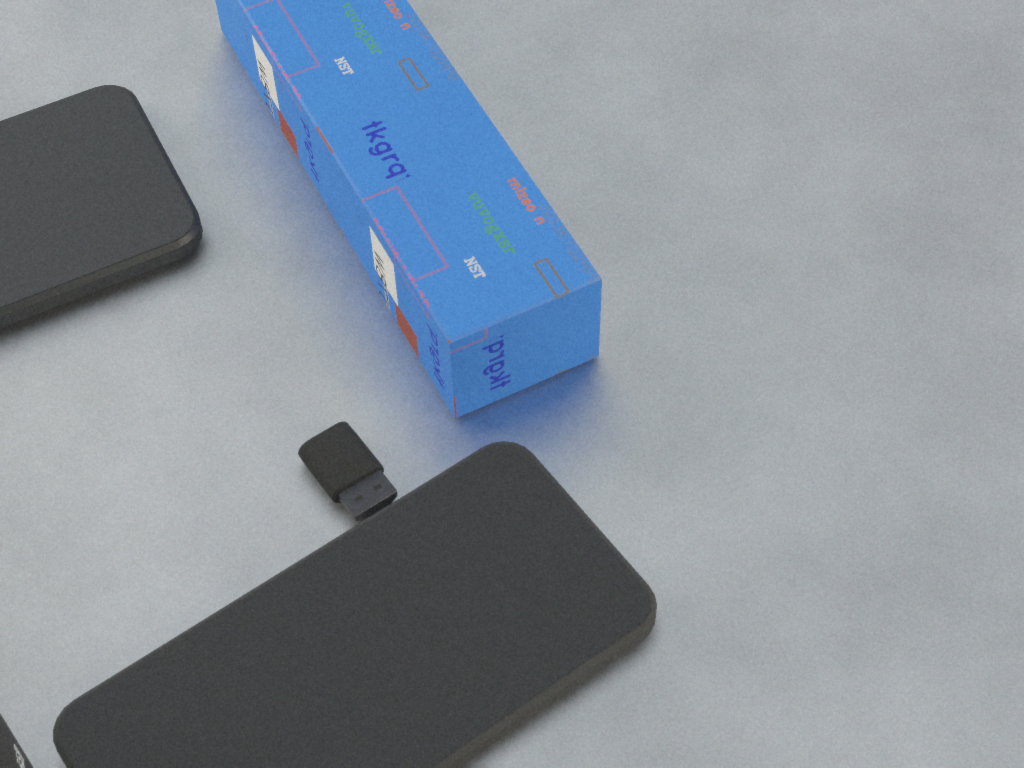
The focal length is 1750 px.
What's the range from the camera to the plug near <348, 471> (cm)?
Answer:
49 cm.
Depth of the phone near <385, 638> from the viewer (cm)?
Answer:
Roughly 46 cm.
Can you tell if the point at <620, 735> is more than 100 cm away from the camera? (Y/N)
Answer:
N.
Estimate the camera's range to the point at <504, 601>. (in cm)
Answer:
The point at <504, 601> sits about 46 cm away.
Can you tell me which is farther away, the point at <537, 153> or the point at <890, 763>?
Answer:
Looks like the point at <537, 153>.
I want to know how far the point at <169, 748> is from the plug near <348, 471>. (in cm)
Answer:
Straight line: 9 cm.
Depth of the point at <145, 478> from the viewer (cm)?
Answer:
I'd estimate 50 cm.
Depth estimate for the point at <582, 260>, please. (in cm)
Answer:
Roughly 49 cm.
